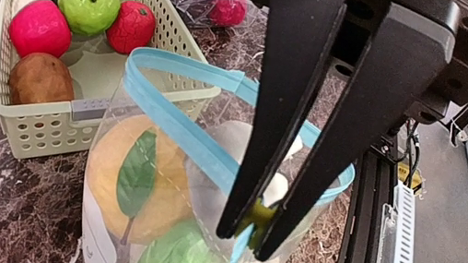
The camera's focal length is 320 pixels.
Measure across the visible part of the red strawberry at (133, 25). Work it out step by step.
True size ≈ 7.2 cm
Edges: (119, 53), (145, 4)
Size in pixels = √((145 - 119)² + (53 - 4)²) = 55 px
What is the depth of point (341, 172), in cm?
7.4
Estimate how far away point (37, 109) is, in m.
0.21
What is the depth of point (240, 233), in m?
0.09
